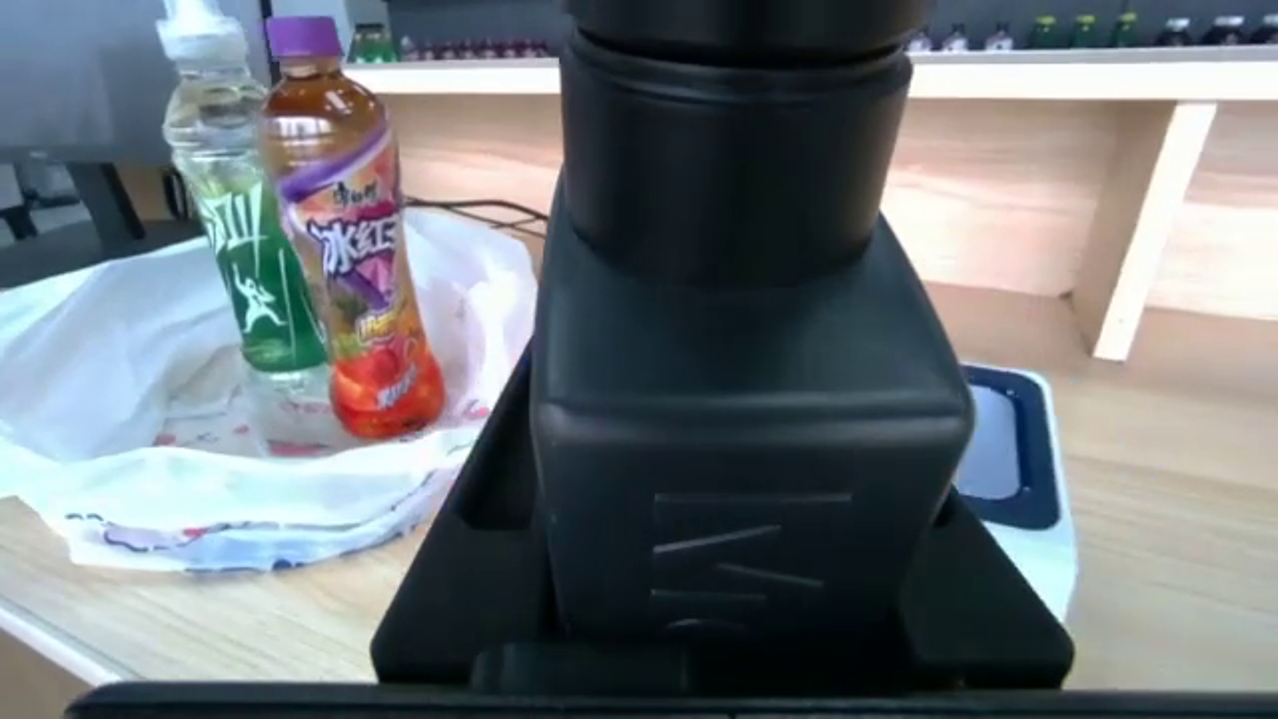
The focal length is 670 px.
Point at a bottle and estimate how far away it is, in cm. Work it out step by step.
Location: (330, 152)
Edges: (293, 238), (400, 208)
Size in the image = √((400 − 293)² + (238 − 208)²) = 111 px
Real size ≈ 5.2 cm
Depth = focal length × real size ÷ size in the image = 670 × 5.2 ÷ 111 = 31.4 cm
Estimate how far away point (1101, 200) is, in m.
0.455
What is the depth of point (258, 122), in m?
0.311
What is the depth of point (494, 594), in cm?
7.4
